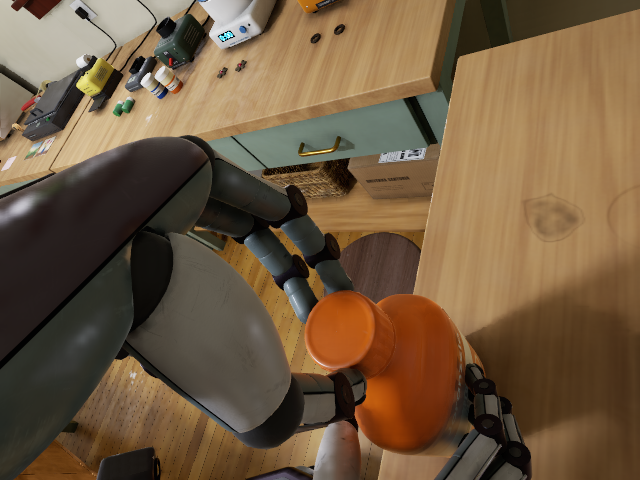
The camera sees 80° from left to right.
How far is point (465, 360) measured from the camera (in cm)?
27.0

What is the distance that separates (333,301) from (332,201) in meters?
1.31

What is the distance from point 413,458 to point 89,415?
2308mm

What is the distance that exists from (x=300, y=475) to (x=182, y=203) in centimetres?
115.5

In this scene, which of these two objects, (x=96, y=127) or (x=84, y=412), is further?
(x=84, y=412)

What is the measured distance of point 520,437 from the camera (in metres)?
0.24

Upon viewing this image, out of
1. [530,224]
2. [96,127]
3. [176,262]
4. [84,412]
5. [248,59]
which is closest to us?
[176,262]

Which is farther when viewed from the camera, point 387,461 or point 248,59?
point 248,59

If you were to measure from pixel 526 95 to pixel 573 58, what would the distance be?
0.213 feet

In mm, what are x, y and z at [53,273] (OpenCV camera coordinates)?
(-42, 5, 60)

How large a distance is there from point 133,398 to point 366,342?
2.17 m

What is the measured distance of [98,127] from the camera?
135.8cm

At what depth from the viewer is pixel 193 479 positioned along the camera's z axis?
5.032ft

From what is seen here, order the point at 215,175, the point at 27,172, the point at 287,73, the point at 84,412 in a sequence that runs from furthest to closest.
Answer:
the point at 84,412 > the point at 27,172 > the point at 287,73 > the point at 215,175

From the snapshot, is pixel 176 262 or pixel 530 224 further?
pixel 530 224

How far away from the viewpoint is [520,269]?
15.25 inches

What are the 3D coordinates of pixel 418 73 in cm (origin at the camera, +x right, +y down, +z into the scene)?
(15.3, -25.9, 59.2)

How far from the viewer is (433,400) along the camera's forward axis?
216 mm

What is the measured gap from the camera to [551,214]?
15.49 inches

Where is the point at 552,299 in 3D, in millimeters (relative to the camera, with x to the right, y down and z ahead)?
(220, 56, 360)

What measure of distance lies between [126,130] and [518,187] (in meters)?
1.16

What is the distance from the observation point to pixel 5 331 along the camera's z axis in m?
0.05

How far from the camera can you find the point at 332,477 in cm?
21.4
